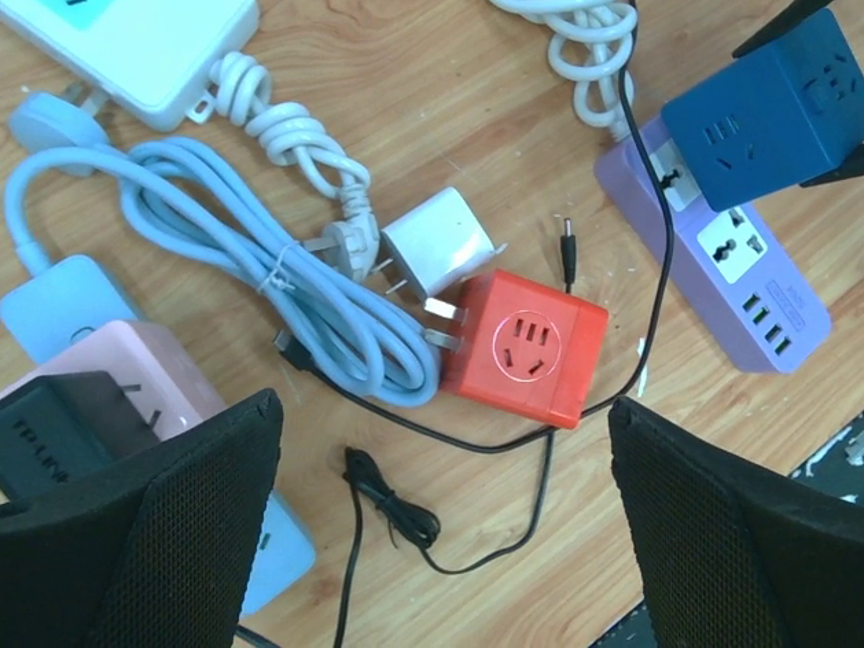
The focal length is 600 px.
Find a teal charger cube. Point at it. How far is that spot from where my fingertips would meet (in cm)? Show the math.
Where the fingertips would meet: pixel (441, 398), depth ≈ 14.9 cm
Teal charger cube: pixel (775, 118), depth ≈ 24.6 cm
Ahead = object depth − fingertip depth = 24.6 − 14.9 = 9.7 cm
Right of the fingertips ≈ 13.9 cm
Down from the fingertips ≈ -10.5 cm
Distance = √(ahead² + right² + down²) = √(9.7² + 13.9² + (-10.5)²) = 19.9 cm
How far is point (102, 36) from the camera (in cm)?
25.5
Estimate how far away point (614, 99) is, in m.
0.332
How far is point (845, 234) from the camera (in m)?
0.378
